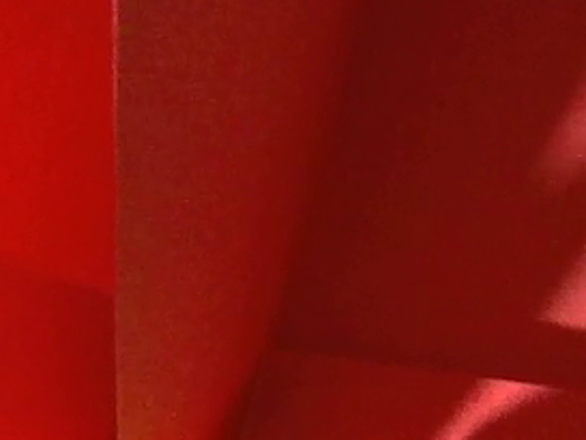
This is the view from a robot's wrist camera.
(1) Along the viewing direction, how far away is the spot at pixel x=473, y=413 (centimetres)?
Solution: 10.0 centimetres
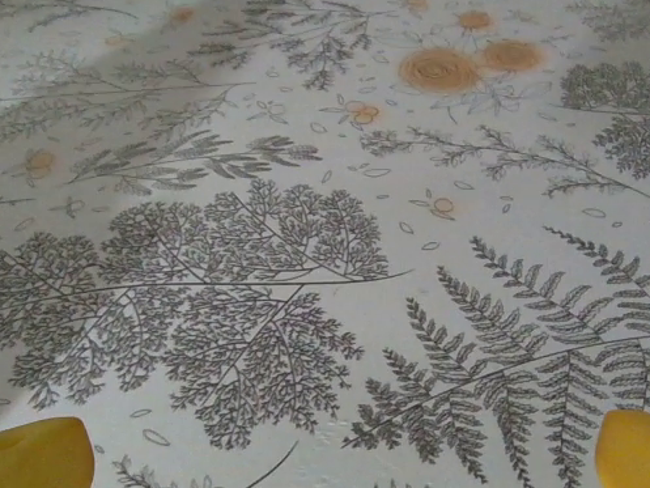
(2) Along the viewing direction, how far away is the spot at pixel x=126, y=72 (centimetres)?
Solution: 26.8 centimetres
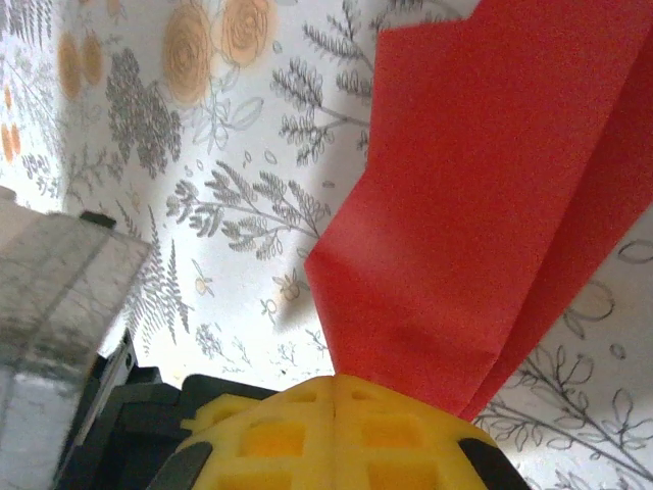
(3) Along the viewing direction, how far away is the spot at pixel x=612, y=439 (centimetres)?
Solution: 8.7 centimetres
